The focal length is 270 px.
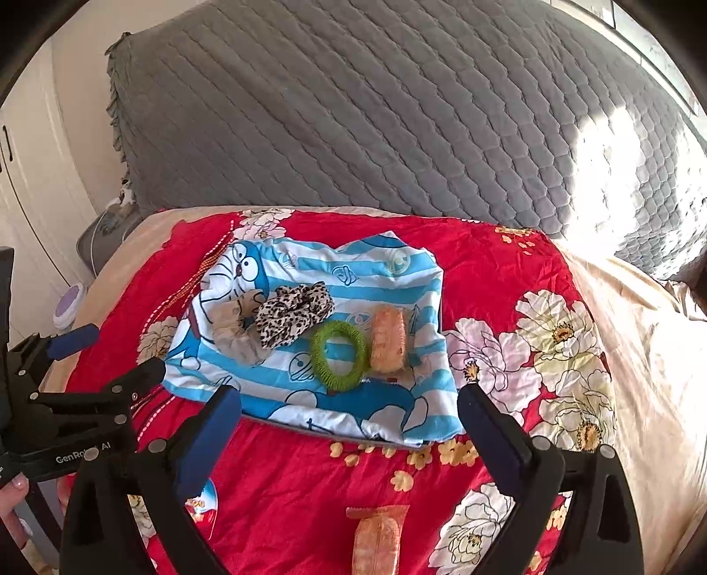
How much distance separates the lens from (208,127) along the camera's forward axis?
0.429m

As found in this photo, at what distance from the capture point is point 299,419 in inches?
9.13

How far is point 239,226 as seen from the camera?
461 mm

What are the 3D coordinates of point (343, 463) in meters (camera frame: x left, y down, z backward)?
(0.009, 0.153, -0.235)

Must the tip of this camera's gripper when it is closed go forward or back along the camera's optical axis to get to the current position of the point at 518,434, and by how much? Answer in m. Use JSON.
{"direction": "back", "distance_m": 0.059}

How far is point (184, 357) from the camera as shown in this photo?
282mm

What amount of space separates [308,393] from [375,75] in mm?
524

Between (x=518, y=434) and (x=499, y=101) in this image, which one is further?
(x=499, y=101)

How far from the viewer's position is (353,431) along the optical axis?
22.4 centimetres

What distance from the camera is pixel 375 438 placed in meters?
0.221

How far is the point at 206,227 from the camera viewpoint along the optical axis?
0.467 m

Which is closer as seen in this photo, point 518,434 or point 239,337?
point 518,434

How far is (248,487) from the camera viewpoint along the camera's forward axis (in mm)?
216

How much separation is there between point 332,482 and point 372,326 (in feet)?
0.572

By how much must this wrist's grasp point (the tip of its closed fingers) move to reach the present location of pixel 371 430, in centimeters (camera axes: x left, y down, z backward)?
(-1.5, 7.1, -9.1)

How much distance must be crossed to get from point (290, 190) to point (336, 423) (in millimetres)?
488

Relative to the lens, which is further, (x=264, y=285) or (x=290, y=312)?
(x=264, y=285)

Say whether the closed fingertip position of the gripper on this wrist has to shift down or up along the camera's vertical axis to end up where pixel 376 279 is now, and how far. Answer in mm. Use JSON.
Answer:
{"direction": "up", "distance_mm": 73}

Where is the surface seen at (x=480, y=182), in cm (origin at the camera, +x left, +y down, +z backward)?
(-25.8, -25.1, -46.1)

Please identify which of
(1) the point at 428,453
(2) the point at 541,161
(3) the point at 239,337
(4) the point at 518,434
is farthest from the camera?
(2) the point at 541,161

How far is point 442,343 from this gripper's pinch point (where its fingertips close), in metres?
0.154

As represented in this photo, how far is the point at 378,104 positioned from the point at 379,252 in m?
0.310

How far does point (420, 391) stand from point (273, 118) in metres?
0.545

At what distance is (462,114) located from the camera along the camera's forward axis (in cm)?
37.7

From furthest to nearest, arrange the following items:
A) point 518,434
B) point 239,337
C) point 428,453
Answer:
point 239,337
point 428,453
point 518,434

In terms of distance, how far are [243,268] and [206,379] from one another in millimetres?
166

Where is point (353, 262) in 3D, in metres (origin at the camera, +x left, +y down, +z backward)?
(-0.001, -0.058, -0.346)
